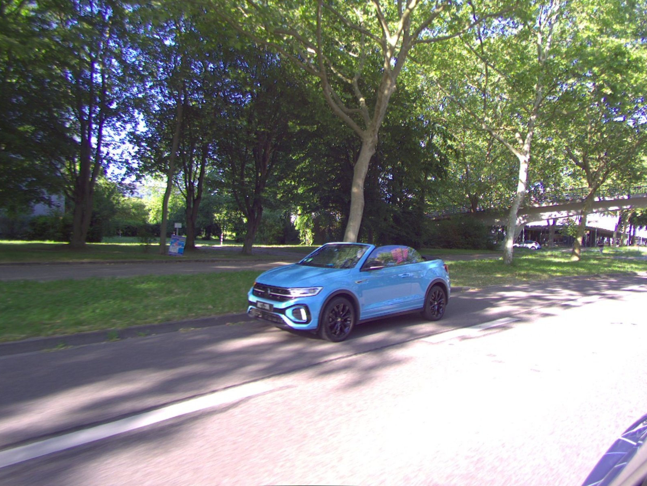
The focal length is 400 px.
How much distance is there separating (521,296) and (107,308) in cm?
1027

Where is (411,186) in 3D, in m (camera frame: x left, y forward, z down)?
(-6.19, 28.61, -3.84)

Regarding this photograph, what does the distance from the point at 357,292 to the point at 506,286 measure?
9.36 m

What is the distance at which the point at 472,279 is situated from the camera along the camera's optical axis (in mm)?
14607

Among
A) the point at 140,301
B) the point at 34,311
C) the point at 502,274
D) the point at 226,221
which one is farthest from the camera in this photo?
the point at 226,221

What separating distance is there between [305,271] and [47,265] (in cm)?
1012

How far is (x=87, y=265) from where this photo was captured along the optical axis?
12.6m

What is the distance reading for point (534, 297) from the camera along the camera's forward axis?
1128 centimetres

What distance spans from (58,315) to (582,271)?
2006cm

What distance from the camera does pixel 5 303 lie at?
6.52 metres

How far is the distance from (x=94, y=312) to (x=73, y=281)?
8.65 ft

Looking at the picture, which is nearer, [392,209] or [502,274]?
[502,274]

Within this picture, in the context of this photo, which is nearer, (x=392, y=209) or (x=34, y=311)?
(x=34, y=311)

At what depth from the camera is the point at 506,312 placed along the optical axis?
28.7 ft

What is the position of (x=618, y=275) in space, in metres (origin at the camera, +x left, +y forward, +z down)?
(-13.70, 19.20, 1.43)

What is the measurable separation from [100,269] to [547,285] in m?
14.7

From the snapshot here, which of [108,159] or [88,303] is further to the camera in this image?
[108,159]

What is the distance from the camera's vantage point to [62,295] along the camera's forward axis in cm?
741

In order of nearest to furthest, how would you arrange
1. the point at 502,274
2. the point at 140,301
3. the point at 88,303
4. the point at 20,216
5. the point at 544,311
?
the point at 88,303 → the point at 140,301 → the point at 544,311 → the point at 502,274 → the point at 20,216

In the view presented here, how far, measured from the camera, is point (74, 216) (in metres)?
18.7

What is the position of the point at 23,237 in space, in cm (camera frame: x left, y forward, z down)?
(1926, 2512, -33)

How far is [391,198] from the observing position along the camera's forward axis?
95.8 ft

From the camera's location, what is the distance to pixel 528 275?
1685cm
